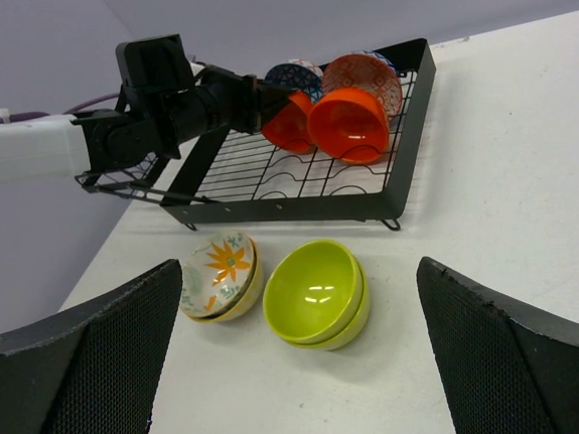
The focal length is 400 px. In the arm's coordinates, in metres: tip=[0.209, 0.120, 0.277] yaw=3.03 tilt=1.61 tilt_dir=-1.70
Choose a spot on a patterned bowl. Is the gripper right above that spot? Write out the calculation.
Patterned bowl: pixel (368, 70)
Where the gripper would land: (462, 425)
Offset right in the picture ≈ 0.005 m, ignoring height (the point only appears left of the landing spot because of the viewpoint)
Offset up in the picture ≈ 0.408 m
Picture right, in the arm's axes = (cos(yaw), sin(yaw)) = (cos(3.03), sin(3.03)) = (-0.994, 0.111)
Picture up, in the arm's axes = (-sin(yaw), cos(yaw)) = (-0.111, -0.994)
Move = offset right × picture right + offset up × picture up = 0.005 × (-0.994, 0.111) + 0.408 × (-0.111, -0.994) = (-0.050, -0.405) m
Target = tip + move = (0.209, 0.120) + (-0.050, -0.405) = (0.159, -0.285) m
Length of the move = √((-0.050)² + (-0.405)²) = 0.408 m
Lined up (within 0.02 m)? 0.408 ≥ 0.02, so no
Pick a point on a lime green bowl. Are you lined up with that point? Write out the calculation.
Lime green bowl: pixel (313, 287)
Where the gripper would land: (462, 425)
Offset right in the picture ≈ -0.116 m
Offset up in the picture ≈ 0.146 m
Picture right, in the arm's axes = (cos(yaw), sin(yaw)) = (cos(3.03), sin(3.03)) = (-0.994, 0.111)
Picture up, in the arm's axes = (-sin(yaw), cos(yaw)) = (-0.111, -0.994)
Move = offset right × picture right + offset up × picture up = -0.116 × (-0.994, 0.111) + 0.146 × (-0.111, -0.994) = (0.099, -0.158) m
Target = tip + move = (0.209, 0.120) + (0.099, -0.158) = (0.308, -0.038) m
Length of the move = √(0.099² + (-0.158)²) = 0.186 m
Lined up (within 0.02 m)? 0.186 ≥ 0.02, so no
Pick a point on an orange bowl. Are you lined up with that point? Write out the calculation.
Orange bowl: pixel (347, 120)
Where the gripper would land: (462, 425)
Offset right in the picture ≈ -0.039 m
Offset up in the picture ≈ 0.351 m
Picture right, in the arm's axes = (cos(yaw), sin(yaw)) = (cos(3.03), sin(3.03)) = (-0.994, 0.111)
Picture up, in the arm's axes = (-sin(yaw), cos(yaw)) = (-0.111, -0.994)
Move = offset right × picture right + offset up × picture up = -0.039 × (-0.994, 0.111) + 0.351 × (-0.111, -0.994) = (0.000, -0.353) m
Target = tip + move = (0.209, 0.120) + (0.000, -0.353) = (0.209, -0.233) m
Length of the move = √(0.000² + (-0.353)²) = 0.353 m
Lined up (within 0.02 m)? 0.353 ≥ 0.02, so no
